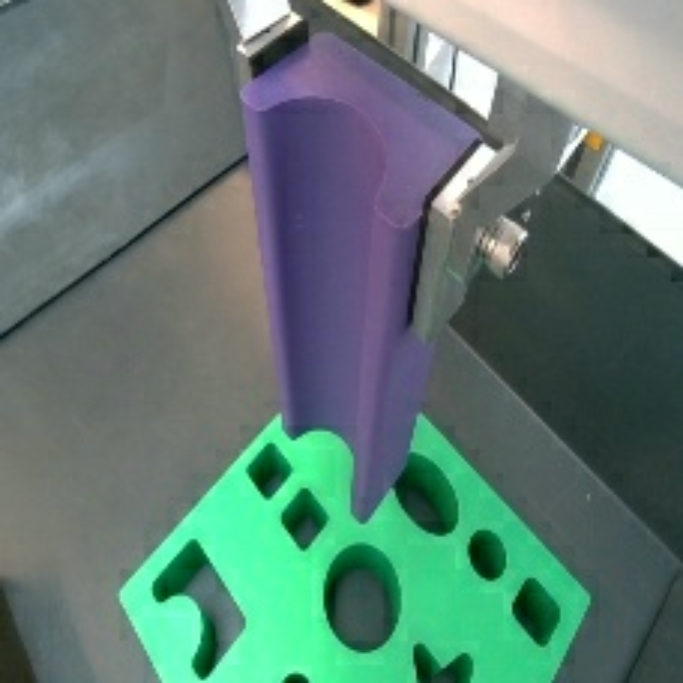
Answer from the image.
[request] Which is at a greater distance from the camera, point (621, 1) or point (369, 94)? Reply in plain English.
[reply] Point (369, 94), by depth.
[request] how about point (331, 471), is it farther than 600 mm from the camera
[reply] No.
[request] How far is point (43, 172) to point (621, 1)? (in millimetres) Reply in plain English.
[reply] approx 540 mm
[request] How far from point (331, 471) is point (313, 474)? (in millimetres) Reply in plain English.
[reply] That's roughly 14 mm.
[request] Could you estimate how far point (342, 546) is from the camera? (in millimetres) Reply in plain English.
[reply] Roughly 331 mm from the viewpoint.
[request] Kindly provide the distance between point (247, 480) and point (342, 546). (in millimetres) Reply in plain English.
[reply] It's about 80 mm.
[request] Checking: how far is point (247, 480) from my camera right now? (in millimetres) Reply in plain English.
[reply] Depth: 351 mm.
